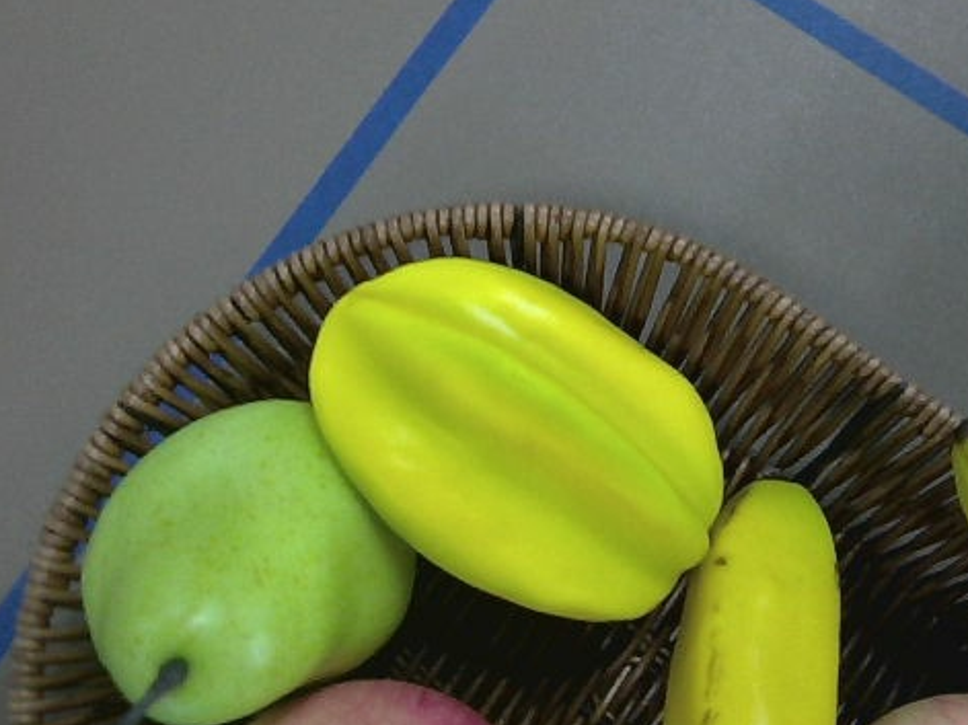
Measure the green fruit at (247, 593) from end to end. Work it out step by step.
Real span ≈ 5.9 cm
Opposite edges: (148, 453), (310, 681)
Span in the image = √((310 − 148)² + (681 − 453)²) = 280 px
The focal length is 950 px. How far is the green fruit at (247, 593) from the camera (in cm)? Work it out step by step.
Depth = focal length × real span / span in the image = 950 × 5.9 / 280 = 20.0 cm
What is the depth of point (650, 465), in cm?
20.2
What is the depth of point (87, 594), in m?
0.19
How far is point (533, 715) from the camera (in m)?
0.26
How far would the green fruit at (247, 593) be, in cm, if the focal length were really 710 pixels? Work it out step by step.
Depth = focal length × real span / span in the image = 710 × 5.9 / 280 = 15.0 cm
